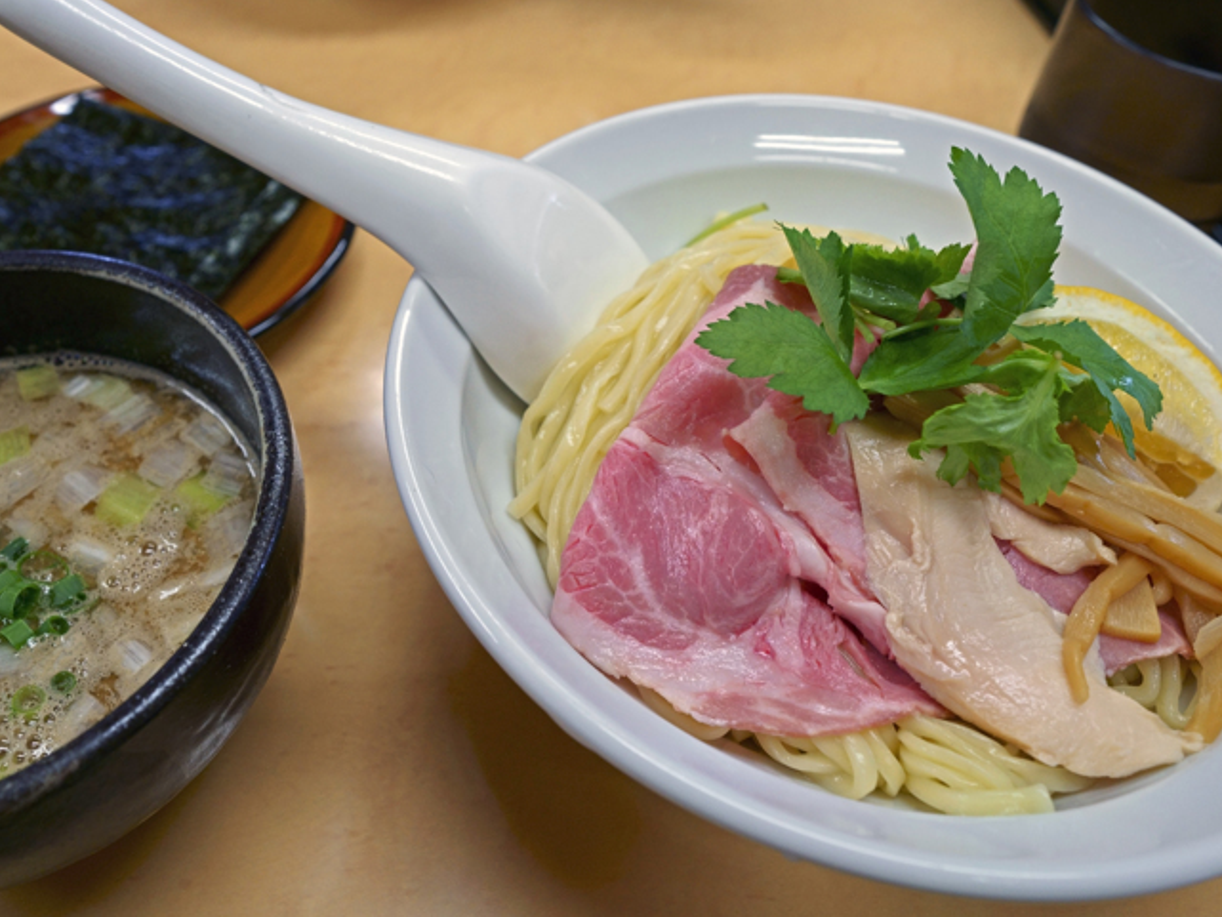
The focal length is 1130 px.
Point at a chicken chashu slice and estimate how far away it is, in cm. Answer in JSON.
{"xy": [986, 618], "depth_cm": 21.6}
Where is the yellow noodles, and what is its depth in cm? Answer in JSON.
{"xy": [580, 450], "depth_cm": 25.4}
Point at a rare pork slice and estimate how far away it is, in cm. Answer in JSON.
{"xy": [731, 557], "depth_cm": 22.6}
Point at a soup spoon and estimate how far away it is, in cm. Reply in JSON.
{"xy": [363, 174], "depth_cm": 25.9}
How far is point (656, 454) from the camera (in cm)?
23.7
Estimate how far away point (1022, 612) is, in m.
0.22
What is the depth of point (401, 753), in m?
0.24
